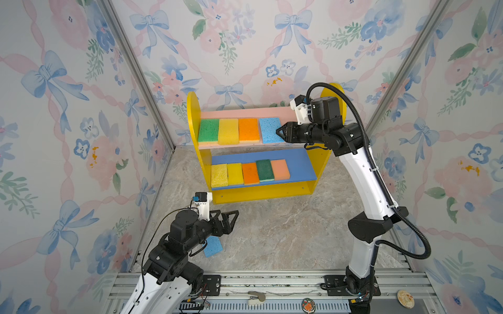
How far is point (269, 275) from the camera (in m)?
0.788
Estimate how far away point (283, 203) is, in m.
0.986
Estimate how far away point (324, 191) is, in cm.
103.3
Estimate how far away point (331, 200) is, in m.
0.994
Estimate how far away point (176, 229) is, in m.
0.493
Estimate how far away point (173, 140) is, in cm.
122.0
